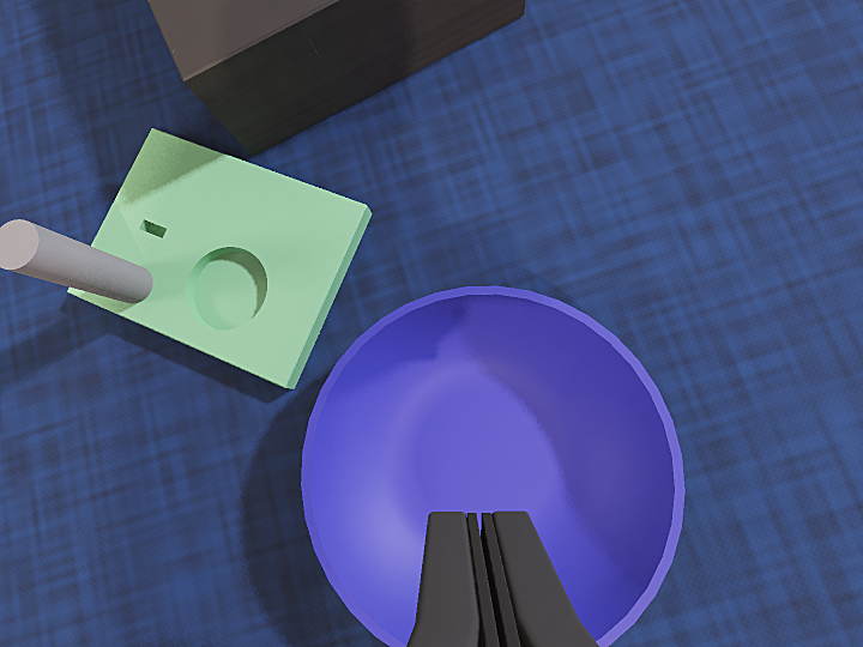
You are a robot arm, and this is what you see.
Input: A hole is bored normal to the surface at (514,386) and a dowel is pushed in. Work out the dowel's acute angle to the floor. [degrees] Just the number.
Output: 89
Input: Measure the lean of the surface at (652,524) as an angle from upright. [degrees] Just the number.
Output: 30
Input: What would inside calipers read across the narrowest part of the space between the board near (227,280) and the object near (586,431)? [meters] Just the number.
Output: 0.03
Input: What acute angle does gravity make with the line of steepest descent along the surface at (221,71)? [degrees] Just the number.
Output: 0
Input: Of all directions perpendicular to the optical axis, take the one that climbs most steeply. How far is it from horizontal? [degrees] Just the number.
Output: 11
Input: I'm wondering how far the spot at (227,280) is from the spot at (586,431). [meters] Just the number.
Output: 0.16
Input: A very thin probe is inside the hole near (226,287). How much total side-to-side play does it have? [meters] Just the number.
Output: 0.04
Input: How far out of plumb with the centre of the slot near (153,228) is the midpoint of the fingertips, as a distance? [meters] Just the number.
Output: 0.17
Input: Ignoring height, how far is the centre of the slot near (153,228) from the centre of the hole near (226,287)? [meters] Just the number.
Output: 0.04
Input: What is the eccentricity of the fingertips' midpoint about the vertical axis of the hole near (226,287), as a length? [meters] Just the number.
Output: 0.13
